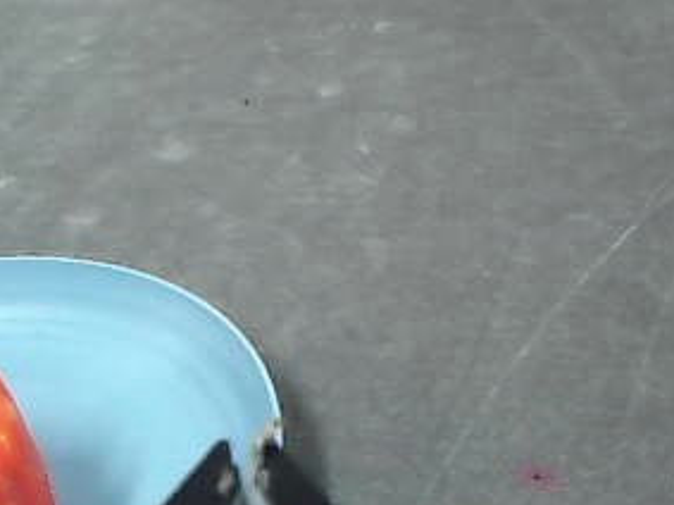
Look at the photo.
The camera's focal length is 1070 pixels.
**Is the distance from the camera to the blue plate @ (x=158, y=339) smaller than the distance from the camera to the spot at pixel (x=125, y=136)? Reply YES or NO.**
YES.

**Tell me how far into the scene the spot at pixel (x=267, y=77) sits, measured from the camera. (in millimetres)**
534 mm.

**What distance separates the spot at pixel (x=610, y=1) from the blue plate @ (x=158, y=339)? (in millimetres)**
354 mm.

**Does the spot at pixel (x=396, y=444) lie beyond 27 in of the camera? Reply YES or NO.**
NO.

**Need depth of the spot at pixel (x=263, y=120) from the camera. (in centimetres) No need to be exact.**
49 cm.

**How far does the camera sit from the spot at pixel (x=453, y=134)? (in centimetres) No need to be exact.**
47 cm.

